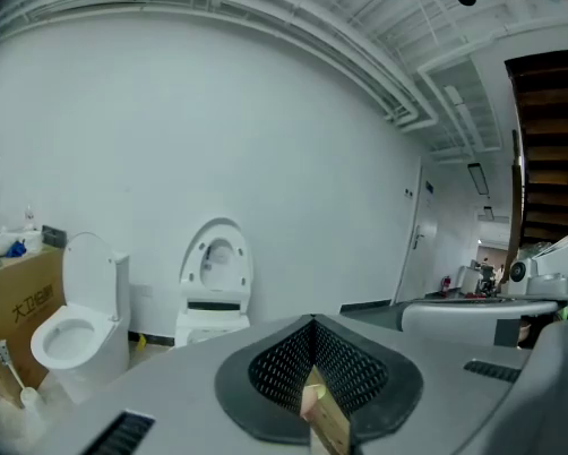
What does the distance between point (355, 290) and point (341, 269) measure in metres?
0.334

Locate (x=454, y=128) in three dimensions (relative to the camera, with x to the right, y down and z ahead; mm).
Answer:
(2026, -1251, 1283)

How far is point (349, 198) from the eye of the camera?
147.4cm

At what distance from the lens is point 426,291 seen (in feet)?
7.311

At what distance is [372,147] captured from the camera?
5.094 ft

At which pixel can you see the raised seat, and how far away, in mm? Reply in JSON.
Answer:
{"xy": [214, 264], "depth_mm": 1020}

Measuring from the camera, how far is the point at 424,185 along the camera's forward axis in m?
1.970

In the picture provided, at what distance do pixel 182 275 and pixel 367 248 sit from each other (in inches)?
62.59

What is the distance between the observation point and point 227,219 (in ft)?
3.493

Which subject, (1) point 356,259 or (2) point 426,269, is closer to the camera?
(1) point 356,259

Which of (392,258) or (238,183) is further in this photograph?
(392,258)

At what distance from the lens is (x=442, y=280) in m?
2.507

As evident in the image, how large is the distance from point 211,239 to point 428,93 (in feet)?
7.798

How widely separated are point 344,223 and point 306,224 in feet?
1.302

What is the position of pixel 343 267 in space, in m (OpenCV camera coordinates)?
(0.550, 0.381, 1.502)

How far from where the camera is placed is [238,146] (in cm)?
111.9

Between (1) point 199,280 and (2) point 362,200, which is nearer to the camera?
(1) point 199,280

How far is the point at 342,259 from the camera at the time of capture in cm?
148.9
